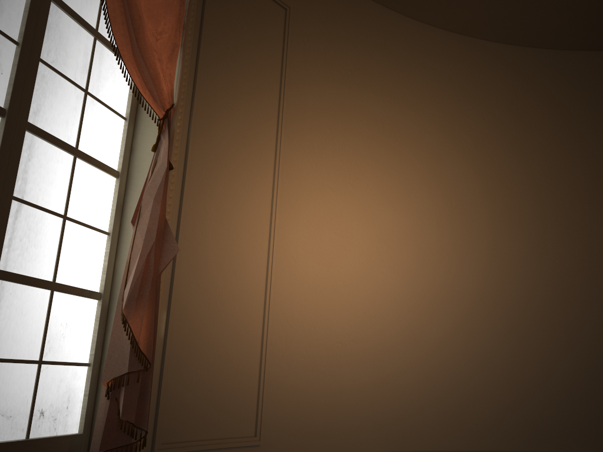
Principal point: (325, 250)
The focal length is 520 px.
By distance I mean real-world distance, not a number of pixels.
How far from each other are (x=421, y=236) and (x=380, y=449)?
1536 millimetres

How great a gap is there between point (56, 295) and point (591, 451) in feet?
12.2

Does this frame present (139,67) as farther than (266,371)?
No

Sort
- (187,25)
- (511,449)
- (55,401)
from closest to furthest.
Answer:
(55,401), (187,25), (511,449)

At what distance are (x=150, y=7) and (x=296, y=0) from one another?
1.30 meters

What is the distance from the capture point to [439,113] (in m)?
4.23

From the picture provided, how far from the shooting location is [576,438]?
385 centimetres

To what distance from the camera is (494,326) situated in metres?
3.96

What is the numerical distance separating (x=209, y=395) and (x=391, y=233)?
1.77 metres

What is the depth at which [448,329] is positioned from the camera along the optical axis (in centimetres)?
384

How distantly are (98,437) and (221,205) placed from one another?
1302 mm

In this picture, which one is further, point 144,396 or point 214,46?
point 214,46

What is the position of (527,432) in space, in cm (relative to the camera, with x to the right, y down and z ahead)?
(148, 134, 382)

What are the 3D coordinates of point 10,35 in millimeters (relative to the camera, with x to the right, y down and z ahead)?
(-1262, -861, 2094)

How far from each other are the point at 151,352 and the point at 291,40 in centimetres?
229

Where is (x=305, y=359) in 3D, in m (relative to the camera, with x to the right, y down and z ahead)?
(-0.12, 0.67, 3.20)

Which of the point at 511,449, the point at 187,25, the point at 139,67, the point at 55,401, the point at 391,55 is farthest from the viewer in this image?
the point at 391,55

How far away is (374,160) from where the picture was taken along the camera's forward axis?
384 cm

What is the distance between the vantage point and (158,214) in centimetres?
242

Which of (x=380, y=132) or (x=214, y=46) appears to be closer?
(x=214, y=46)

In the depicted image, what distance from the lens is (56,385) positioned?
2.24 metres

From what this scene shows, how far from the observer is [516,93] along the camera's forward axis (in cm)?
449

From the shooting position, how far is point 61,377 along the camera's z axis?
2269 millimetres
